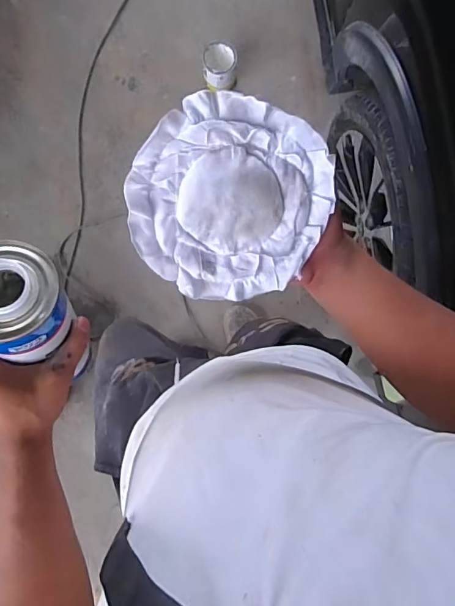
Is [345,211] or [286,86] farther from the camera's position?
[286,86]

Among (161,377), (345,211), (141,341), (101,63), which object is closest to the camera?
(161,377)

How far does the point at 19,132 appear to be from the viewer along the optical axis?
1409 mm

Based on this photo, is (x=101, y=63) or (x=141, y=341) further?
(x=101, y=63)

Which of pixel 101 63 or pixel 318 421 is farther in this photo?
pixel 101 63

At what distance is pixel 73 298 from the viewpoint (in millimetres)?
1424

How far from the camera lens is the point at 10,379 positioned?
1.269 feet

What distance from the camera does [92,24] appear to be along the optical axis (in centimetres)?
140.0

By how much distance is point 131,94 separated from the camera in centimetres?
141.5

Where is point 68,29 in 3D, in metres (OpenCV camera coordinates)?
(-0.485, -0.837, 1.396)

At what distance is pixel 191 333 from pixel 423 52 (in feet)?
3.174

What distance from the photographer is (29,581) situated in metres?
0.385

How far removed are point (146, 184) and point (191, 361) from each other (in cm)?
38.0

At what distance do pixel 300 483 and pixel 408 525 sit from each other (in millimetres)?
69

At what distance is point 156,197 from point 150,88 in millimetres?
1217

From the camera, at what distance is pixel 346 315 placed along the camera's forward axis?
0.419 metres

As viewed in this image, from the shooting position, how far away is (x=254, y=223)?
375mm

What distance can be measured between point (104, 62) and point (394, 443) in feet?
4.809

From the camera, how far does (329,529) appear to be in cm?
24.1

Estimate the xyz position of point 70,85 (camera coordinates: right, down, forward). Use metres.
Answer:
(-0.481, -0.666, 1.395)

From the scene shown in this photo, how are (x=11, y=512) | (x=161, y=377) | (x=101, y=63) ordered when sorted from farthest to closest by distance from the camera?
(x=101, y=63) → (x=161, y=377) → (x=11, y=512)

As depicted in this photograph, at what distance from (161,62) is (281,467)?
1431 millimetres

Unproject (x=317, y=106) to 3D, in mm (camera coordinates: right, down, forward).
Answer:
(289, -635, 1475)
